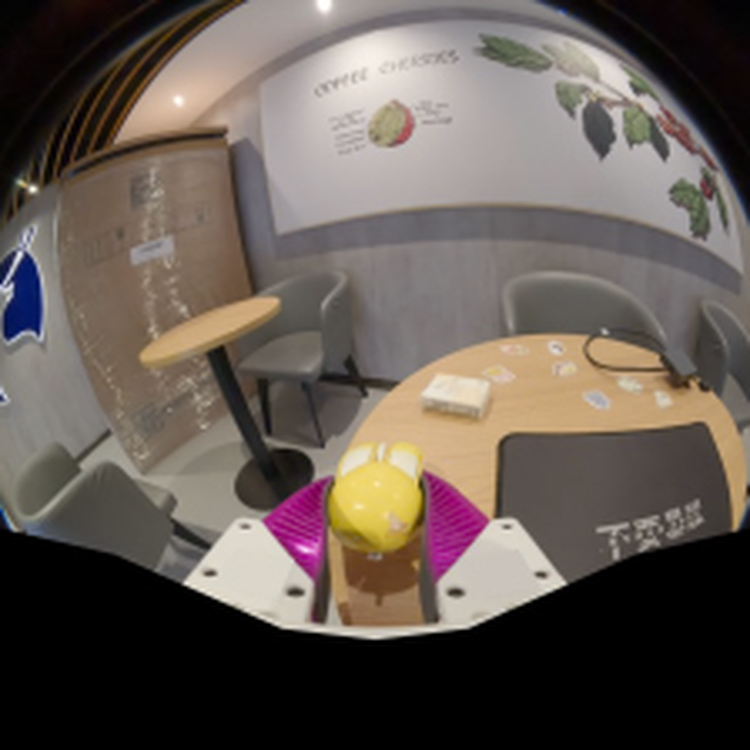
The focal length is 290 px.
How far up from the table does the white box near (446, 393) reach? roughly 19 mm
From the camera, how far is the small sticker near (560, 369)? roughly 336 mm
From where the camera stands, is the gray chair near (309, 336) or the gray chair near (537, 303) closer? the gray chair near (537, 303)
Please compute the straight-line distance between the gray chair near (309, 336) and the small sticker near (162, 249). roughly 1067 mm
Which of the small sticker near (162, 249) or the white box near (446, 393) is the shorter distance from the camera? the white box
